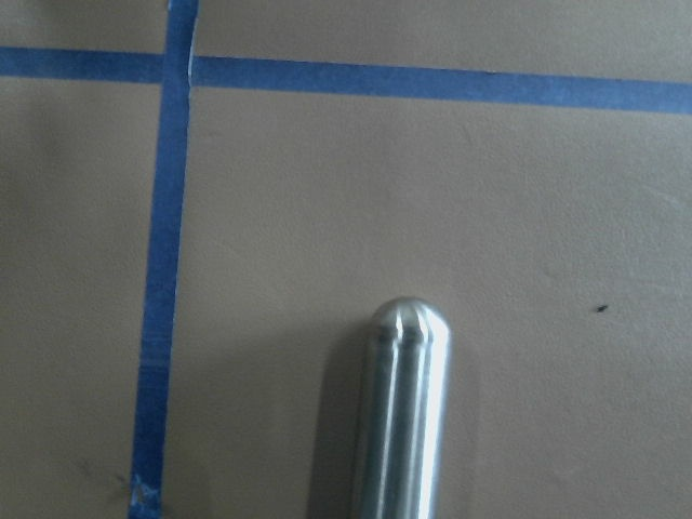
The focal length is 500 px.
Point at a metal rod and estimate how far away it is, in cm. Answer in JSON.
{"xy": [407, 354], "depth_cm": 13.7}
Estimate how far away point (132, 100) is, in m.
0.159
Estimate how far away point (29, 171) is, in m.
0.158
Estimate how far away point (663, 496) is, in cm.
15.1
